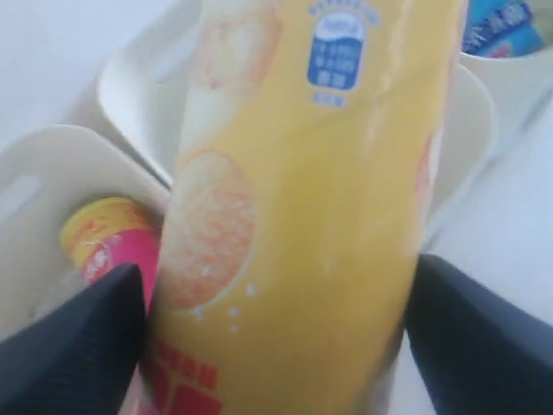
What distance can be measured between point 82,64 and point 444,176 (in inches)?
11.18

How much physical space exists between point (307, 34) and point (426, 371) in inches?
2.95

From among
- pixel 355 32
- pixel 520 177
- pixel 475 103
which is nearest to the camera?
pixel 355 32

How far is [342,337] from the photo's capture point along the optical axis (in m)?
0.091

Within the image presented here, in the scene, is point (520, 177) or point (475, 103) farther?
point (520, 177)

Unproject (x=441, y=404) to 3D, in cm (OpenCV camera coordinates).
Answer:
(3.4, 4.0, 9.9)

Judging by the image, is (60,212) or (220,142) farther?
(60,212)

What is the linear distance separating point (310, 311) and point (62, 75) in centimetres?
32.2

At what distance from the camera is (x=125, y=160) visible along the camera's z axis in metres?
0.345

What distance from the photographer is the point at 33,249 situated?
0.392 metres

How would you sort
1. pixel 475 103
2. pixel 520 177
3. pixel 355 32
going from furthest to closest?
pixel 520 177, pixel 475 103, pixel 355 32

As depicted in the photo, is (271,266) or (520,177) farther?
(520,177)

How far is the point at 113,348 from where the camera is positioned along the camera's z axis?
0.096 m

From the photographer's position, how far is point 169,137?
36.0 centimetres

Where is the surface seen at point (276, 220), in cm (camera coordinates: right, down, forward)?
(0.0, 0.2, 8.7)

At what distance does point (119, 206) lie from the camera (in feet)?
1.256

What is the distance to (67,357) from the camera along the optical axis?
7.9 cm

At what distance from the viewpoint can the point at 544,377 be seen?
0.072m

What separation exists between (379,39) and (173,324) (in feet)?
0.228

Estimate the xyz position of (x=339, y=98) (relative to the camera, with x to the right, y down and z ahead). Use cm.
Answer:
(1.2, -2.0, 8.7)

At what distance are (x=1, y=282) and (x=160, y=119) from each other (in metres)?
0.181

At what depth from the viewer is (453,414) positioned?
0.309ft

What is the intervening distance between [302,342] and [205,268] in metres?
0.023
